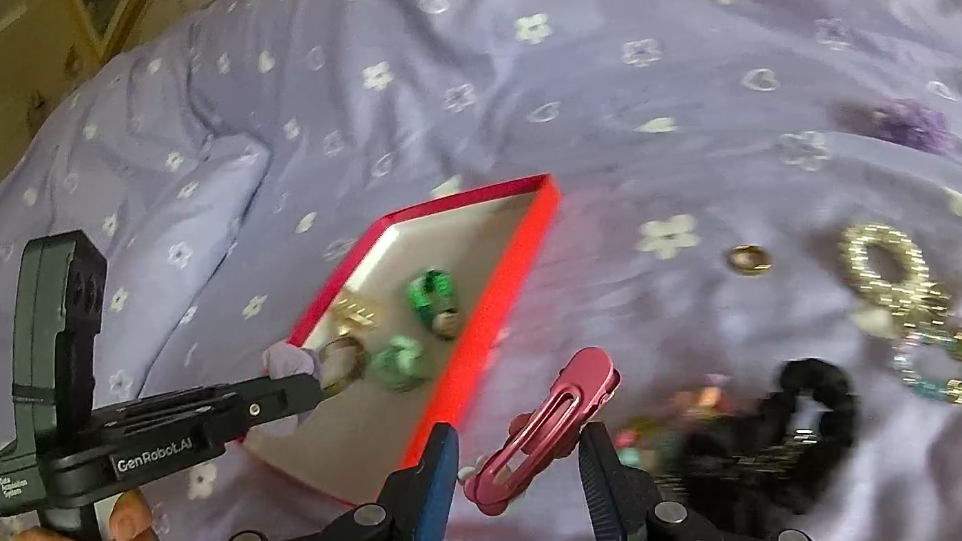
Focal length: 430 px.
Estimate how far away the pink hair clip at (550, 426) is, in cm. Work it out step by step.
True size ≈ 5.7 cm
Endpoints: (476, 506), (612, 361)
Size in the image = √((612 − 476)² + (506 − 361)²) = 199 px
Depth = focal length × true size ÷ size in the image = 430 × 5.7 ÷ 199 = 12.3 cm
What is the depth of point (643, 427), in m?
0.188
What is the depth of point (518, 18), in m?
0.436
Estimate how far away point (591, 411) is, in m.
0.122
